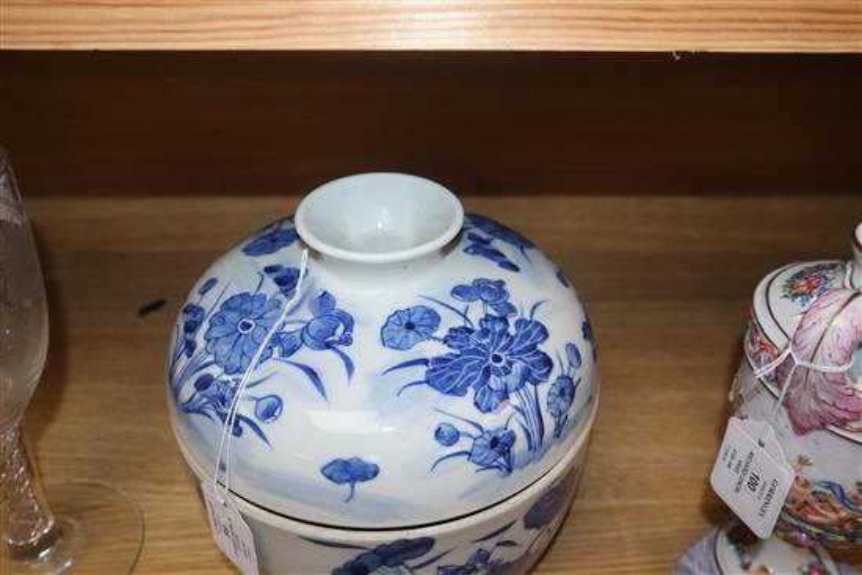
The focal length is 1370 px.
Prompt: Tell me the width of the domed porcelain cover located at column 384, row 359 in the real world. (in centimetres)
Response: 20.1

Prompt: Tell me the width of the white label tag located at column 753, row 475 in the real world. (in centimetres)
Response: 3.9

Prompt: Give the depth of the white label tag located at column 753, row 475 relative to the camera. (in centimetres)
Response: 64.9

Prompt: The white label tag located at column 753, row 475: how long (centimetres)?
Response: 5.7

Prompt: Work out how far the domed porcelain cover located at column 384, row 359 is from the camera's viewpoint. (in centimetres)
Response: 63.5

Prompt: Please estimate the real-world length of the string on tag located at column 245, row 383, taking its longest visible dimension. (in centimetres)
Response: 11.9

